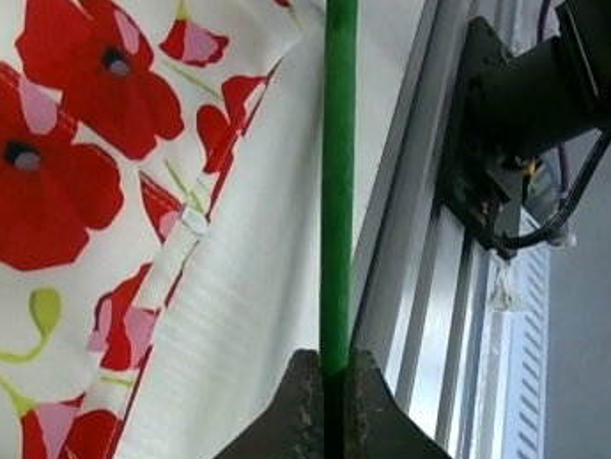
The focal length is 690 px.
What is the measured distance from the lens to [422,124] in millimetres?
401

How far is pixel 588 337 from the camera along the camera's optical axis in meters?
0.464

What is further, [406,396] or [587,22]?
[587,22]

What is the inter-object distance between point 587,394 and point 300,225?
25.6 cm

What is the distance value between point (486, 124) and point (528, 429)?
0.186 metres

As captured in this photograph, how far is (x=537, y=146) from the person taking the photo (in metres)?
0.429

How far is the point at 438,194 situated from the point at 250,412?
7.80 inches

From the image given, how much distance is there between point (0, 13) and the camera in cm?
21.4

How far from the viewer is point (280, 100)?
307 mm

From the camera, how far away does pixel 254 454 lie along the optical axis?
0.088 metres

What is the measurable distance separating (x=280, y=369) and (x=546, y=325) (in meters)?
0.236

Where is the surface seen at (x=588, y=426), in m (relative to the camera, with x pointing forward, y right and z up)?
(0.412, 0.176, -0.122)

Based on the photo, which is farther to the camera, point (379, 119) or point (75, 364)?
point (379, 119)

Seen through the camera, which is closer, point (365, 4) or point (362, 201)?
point (362, 201)

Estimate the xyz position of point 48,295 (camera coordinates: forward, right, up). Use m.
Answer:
(0.190, -0.070, -0.018)

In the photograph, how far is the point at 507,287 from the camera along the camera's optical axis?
39.0cm

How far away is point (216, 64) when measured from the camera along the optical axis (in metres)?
0.281
